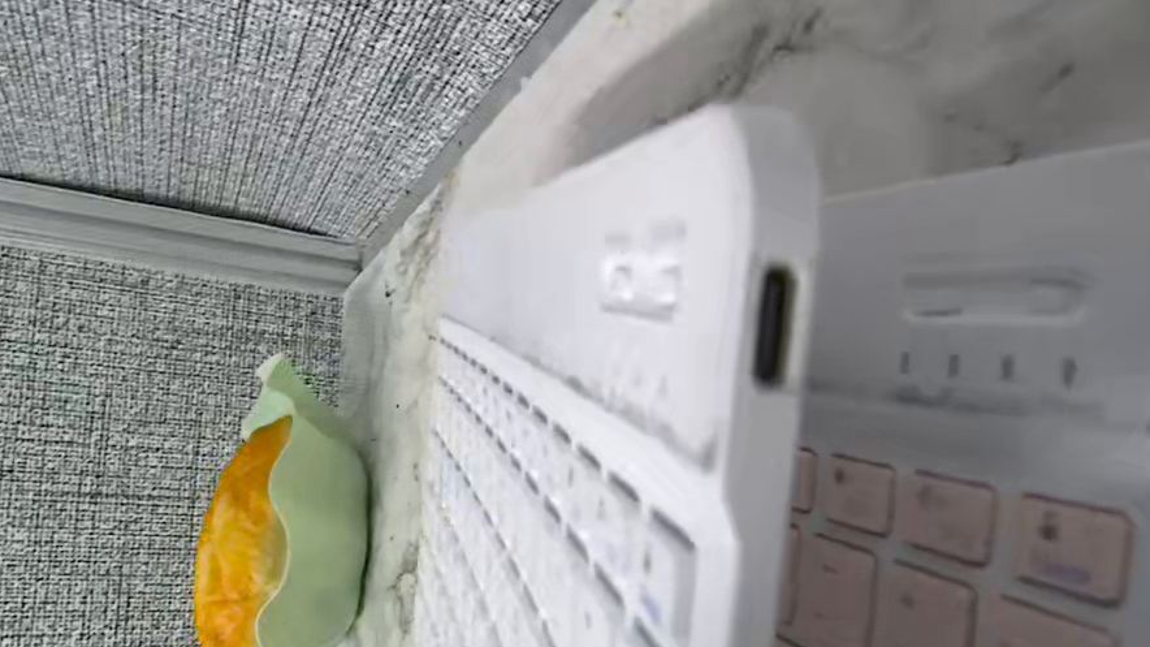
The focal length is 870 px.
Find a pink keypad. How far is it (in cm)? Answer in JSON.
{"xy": [928, 607], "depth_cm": 11.8}
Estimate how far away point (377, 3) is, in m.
0.434
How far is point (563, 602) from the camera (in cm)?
11.0
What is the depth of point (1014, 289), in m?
0.109
